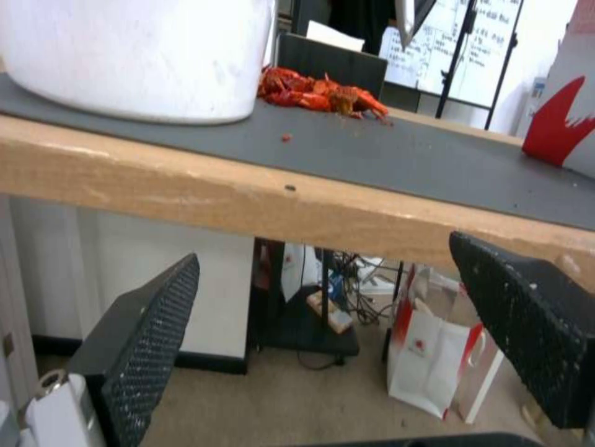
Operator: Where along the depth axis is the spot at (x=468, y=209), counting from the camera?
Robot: I'd estimate 203 millimetres.
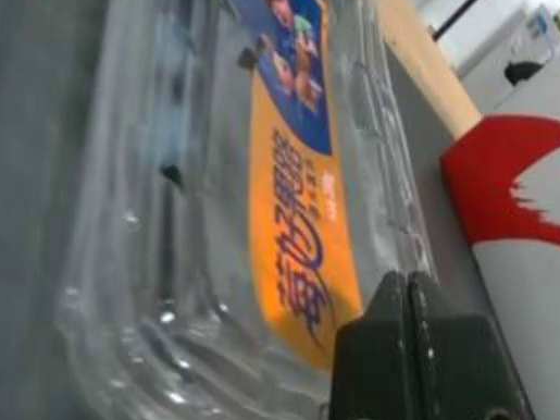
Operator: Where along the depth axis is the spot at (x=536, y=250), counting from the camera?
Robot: I'd estimate 332 millimetres.
